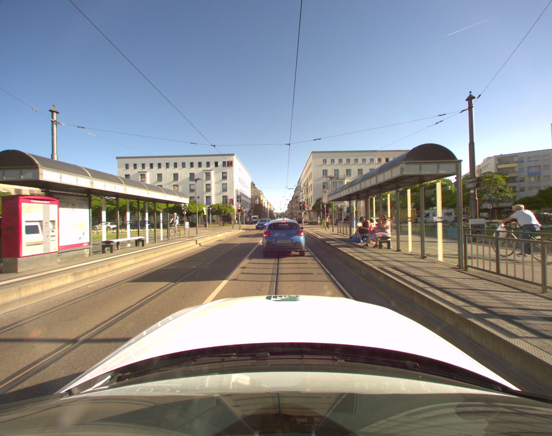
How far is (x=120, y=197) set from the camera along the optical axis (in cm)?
898

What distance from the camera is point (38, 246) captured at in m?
5.56

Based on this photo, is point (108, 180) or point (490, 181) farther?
point (490, 181)

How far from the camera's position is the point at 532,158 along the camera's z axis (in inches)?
2268

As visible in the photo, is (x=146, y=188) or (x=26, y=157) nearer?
(x=26, y=157)

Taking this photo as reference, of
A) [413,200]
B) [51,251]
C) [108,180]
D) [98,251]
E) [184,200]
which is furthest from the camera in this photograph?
[413,200]

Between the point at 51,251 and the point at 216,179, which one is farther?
the point at 216,179

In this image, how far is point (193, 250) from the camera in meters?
10.1

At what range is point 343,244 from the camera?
854cm

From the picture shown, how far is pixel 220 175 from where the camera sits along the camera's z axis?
173 feet

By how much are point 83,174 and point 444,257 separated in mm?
10993

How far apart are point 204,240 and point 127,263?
261 inches

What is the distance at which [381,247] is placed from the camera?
27.2 ft

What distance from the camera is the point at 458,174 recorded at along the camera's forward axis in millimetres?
4879

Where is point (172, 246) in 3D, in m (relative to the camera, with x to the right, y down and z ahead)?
(-4.89, 1.34, 9.43)

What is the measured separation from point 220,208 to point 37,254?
37864 millimetres

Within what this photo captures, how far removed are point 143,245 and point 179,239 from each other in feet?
9.17

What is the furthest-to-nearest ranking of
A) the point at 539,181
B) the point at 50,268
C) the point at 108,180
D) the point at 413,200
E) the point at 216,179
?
1. the point at 539,181
2. the point at 216,179
3. the point at 413,200
4. the point at 108,180
5. the point at 50,268

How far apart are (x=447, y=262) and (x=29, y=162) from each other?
10.7 meters

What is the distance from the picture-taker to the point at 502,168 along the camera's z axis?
61152 mm

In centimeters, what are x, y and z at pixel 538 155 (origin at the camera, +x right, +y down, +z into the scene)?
(7145, -1669, 5707)

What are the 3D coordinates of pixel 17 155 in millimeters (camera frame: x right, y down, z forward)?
(-6253, -1446, 4922)

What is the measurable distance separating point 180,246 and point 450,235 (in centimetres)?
1712
